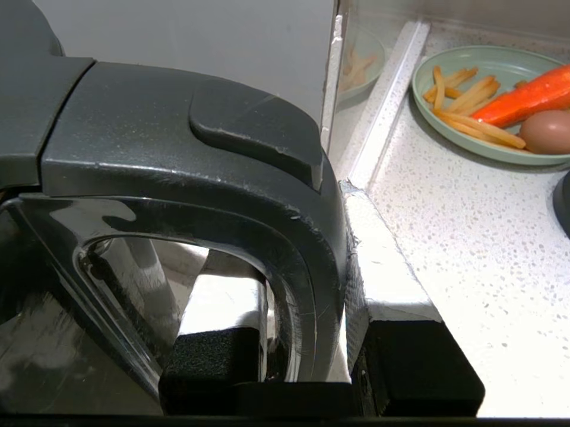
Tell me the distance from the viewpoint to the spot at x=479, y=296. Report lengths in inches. 11.5 in
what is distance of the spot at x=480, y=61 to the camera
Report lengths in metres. 0.466 m
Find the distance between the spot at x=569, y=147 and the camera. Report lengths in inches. 14.1 in
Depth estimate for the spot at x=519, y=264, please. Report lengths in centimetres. 31.1 cm
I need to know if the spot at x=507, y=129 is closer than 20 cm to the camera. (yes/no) No
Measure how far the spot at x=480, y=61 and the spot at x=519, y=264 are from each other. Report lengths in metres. 0.272 m
